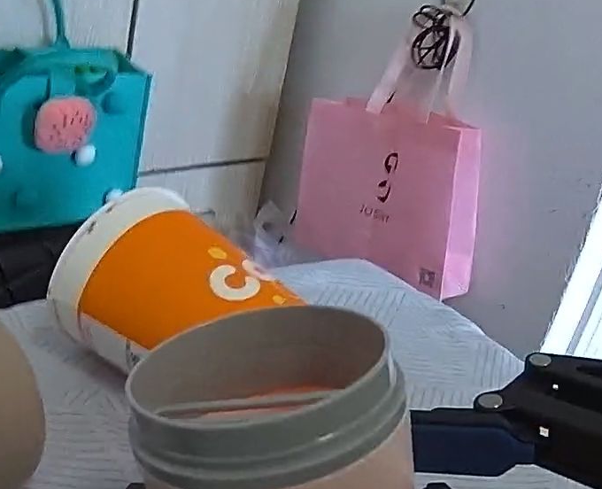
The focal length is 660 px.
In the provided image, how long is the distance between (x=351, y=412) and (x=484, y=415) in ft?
0.229

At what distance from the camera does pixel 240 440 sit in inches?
4.32

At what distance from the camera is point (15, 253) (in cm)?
74.3

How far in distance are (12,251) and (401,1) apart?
2.322ft

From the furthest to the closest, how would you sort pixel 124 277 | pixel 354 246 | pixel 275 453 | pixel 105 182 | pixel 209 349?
pixel 354 246
pixel 105 182
pixel 124 277
pixel 209 349
pixel 275 453

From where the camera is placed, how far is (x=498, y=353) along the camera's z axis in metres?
0.404

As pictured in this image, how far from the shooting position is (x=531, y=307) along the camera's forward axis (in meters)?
0.899

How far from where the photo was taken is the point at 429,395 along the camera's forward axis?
34.3 cm

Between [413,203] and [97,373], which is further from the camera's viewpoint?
[413,203]

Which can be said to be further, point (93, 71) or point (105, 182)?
point (105, 182)

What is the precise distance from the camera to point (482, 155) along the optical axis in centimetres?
93.3

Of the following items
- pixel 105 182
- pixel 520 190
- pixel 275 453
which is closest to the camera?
pixel 275 453

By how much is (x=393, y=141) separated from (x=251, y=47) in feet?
1.106

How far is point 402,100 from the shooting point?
0.996m

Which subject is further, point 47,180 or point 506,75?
point 506,75

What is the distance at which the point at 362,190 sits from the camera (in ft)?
3.357

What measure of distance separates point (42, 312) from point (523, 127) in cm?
73.5

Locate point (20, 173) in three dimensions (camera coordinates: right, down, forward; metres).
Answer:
(-0.323, -0.091, 0.720)

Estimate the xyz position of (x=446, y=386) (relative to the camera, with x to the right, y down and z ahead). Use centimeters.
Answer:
(8.2, 7.8, 35.7)

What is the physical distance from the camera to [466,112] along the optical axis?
950mm

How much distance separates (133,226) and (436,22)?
0.777 metres

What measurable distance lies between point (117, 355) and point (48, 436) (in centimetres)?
4.6

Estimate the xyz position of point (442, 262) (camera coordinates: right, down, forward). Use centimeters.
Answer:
(19.9, 2.3, 92.0)
